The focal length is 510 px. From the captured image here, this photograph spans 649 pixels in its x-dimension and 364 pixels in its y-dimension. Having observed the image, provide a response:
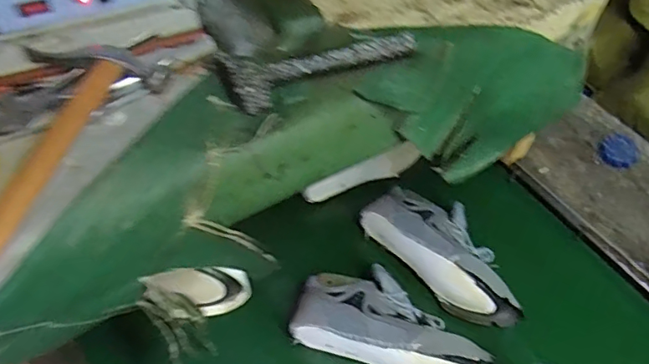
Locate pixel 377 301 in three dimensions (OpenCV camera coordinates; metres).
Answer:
(0.077, 0.175, 0.738)

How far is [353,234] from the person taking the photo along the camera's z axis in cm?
93.0

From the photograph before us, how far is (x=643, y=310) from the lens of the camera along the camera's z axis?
0.875 meters

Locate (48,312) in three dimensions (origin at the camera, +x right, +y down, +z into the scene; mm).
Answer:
(-244, 116, 448)

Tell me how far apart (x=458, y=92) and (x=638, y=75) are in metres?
1.350

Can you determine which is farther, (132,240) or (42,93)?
(42,93)

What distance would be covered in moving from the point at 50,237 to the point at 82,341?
35.9 cm

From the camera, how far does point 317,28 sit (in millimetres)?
563

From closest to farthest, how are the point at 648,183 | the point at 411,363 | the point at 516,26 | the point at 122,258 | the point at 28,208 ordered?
the point at 28,208 < the point at 122,258 < the point at 516,26 < the point at 411,363 < the point at 648,183

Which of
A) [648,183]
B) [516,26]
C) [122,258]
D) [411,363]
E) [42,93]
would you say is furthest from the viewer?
[648,183]

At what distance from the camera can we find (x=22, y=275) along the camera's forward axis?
0.411 meters

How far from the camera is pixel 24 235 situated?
405 millimetres

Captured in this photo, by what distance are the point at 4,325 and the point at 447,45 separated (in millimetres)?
495

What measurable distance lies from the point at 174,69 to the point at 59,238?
0.208 meters

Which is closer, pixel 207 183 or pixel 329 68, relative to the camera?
pixel 207 183

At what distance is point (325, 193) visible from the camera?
905mm

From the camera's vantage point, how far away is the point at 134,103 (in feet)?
1.637

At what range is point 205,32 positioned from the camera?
0.558 meters

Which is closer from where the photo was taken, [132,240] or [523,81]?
[132,240]

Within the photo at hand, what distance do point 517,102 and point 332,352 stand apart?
43.3cm

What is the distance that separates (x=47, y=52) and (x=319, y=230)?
0.538 metres

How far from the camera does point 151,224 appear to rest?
0.450 meters

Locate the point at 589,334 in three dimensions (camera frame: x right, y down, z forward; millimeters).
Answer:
(484, 279, 929)
